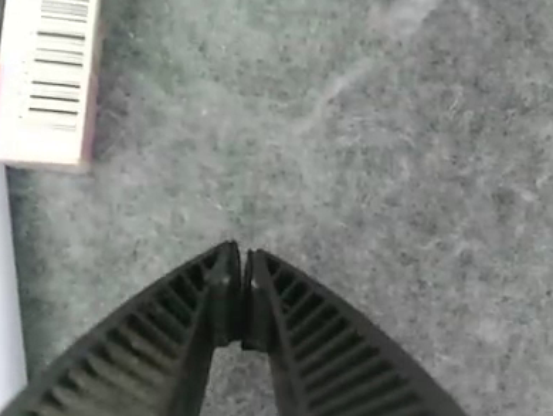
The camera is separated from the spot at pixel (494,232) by 16 cm.
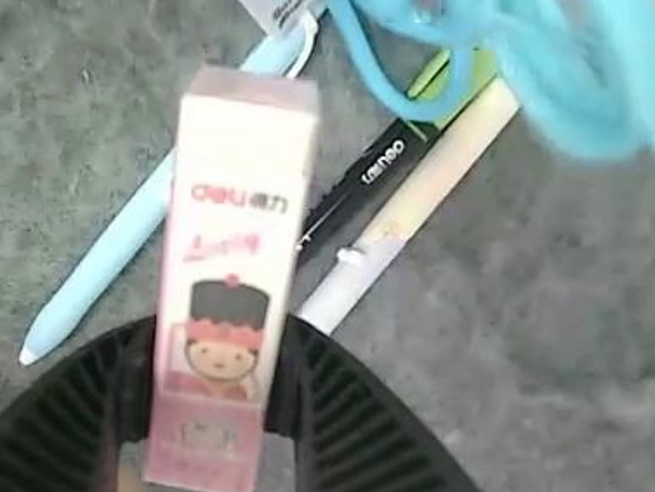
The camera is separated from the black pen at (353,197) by 24 cm.
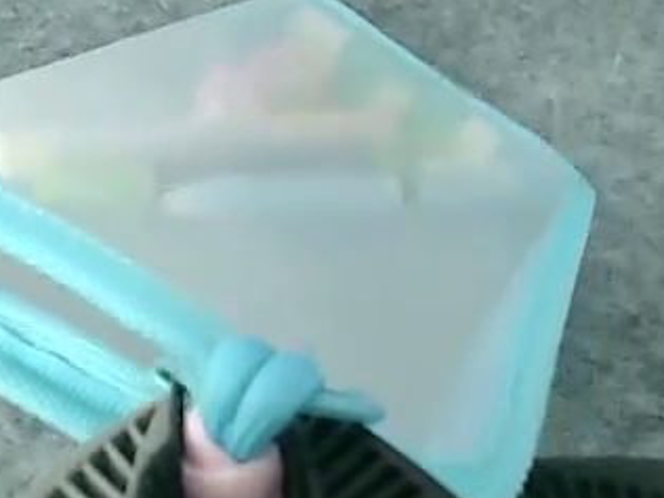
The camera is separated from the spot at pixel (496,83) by 29 cm.
